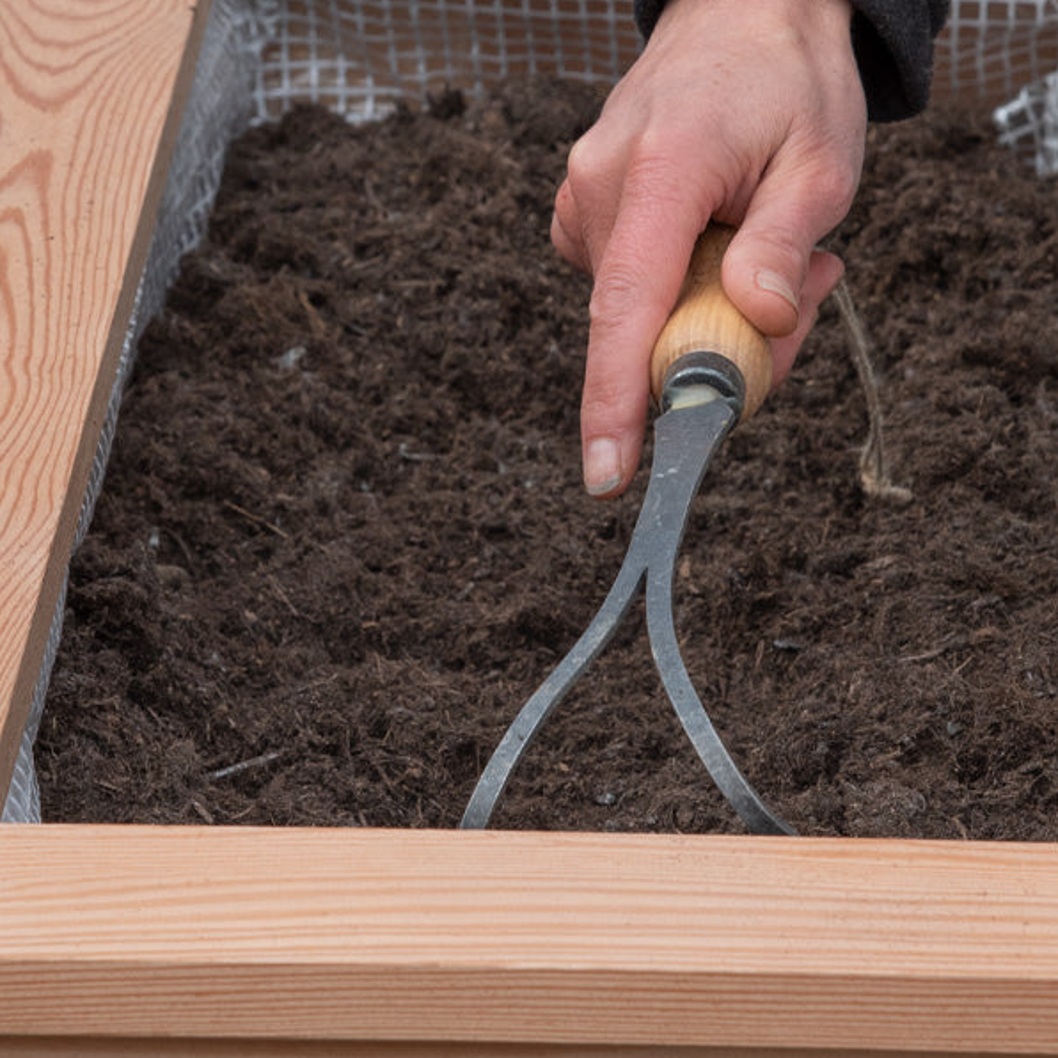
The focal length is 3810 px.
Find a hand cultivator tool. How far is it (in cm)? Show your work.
Location: (680, 453)
Opposite edges: (480, 829), (728, 228)
Apparent size = sqrt((728 - 480)**2 + (829 - 228)**2) = 650 px
Actual size ~ 20.0 cm
Depth = focal length * actual size / apparent size = 3810 * 20.0 / 650 = 117.2 cm
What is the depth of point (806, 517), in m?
1.381
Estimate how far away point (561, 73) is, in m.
1.679
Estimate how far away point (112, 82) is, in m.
1.475
